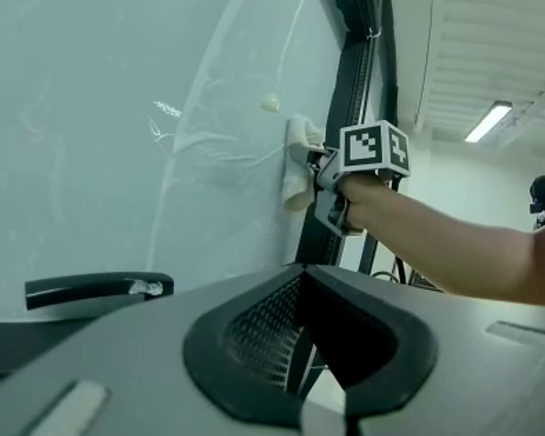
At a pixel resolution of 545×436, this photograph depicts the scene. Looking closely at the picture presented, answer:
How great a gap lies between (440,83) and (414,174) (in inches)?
52.96

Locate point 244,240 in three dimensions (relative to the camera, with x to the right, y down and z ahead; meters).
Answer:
(-0.047, 0.039, 0.363)

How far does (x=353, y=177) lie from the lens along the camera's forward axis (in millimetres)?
259

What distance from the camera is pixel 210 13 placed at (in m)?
0.17

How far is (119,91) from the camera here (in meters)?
0.15

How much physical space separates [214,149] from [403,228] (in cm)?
25.9

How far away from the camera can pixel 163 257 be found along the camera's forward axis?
244 millimetres

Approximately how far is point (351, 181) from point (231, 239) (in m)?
0.20

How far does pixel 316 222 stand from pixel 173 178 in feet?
1.30

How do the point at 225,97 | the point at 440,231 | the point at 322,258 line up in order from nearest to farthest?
the point at 440,231 < the point at 225,97 < the point at 322,258

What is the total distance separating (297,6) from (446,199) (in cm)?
323.7

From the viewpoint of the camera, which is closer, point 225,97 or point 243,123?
point 225,97

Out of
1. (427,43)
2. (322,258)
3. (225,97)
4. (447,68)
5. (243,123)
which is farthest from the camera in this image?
(447,68)

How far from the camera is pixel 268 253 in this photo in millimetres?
439

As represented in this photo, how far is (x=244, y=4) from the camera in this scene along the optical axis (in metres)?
0.20

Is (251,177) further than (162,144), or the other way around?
(251,177)

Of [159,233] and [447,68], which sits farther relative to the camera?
[447,68]

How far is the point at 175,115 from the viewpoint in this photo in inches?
7.85

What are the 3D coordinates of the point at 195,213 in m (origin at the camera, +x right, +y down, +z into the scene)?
(-0.098, -0.004, 0.264)

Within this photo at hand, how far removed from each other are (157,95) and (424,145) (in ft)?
11.32

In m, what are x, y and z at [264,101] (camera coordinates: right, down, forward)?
(-0.018, -0.185, 0.299)

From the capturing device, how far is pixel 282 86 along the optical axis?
324 millimetres

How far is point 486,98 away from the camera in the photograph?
54.58 inches
